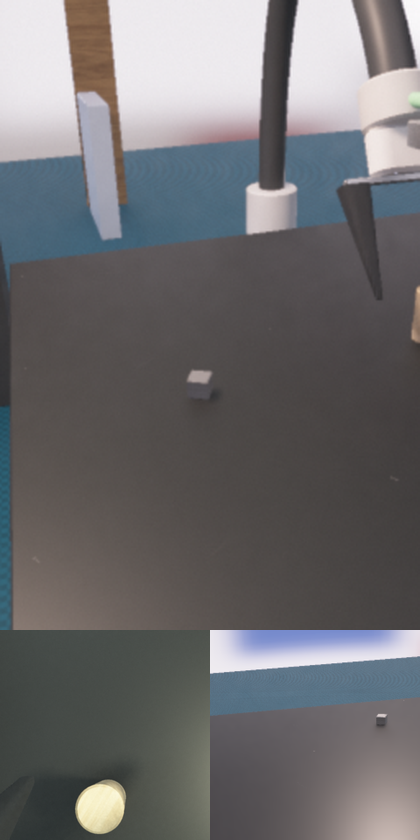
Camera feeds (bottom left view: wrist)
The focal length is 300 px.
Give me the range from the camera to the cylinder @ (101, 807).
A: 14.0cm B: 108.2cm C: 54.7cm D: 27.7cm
A
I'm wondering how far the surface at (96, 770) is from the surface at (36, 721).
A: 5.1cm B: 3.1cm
A
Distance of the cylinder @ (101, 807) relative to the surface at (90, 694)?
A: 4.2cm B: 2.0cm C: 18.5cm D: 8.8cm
D
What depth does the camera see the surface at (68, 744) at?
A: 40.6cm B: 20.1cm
B
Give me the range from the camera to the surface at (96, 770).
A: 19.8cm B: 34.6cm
A
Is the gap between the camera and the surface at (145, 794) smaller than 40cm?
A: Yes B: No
A
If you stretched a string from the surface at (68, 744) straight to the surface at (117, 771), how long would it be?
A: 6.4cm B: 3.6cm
B
